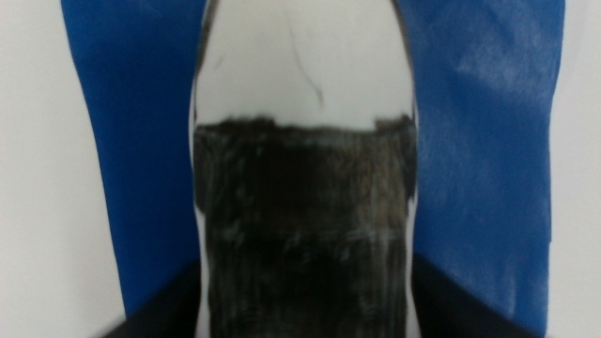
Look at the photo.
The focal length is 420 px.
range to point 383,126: 8.5 centimetres
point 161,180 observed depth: 12.7 centimetres
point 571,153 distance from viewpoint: 12.4 centimetres
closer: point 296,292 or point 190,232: point 296,292
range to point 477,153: 12.4 centimetres
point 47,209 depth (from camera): 13.1 centimetres
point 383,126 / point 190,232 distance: 7.4 centimetres
